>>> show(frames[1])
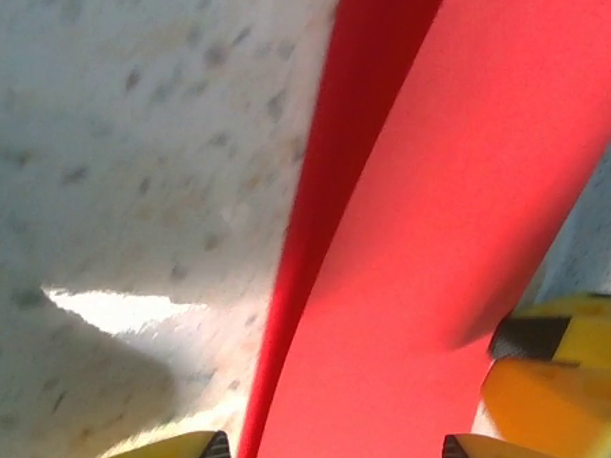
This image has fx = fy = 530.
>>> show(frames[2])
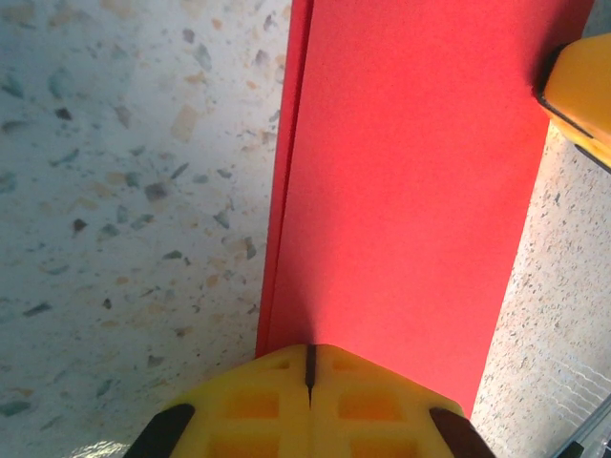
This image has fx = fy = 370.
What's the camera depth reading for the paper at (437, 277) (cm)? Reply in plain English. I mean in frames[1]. 13 centimetres.
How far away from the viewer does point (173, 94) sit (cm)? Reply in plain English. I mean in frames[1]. About 7 centimetres from the camera.
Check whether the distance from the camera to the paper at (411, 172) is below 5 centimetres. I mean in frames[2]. No
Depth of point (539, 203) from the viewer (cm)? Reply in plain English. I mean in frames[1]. Close to 15 centimetres.
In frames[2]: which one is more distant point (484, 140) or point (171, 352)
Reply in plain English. It's point (484, 140).
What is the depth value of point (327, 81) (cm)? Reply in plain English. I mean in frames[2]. I'd estimate 7 centimetres.
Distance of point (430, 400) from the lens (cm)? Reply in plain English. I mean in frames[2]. The depth is 6 centimetres.
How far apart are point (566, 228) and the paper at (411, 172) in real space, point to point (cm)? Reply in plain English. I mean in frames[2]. Around 12 centimetres, point to point.
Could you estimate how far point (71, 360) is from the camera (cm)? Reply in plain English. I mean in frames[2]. It's 6 centimetres away.
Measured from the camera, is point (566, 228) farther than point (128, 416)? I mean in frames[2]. Yes
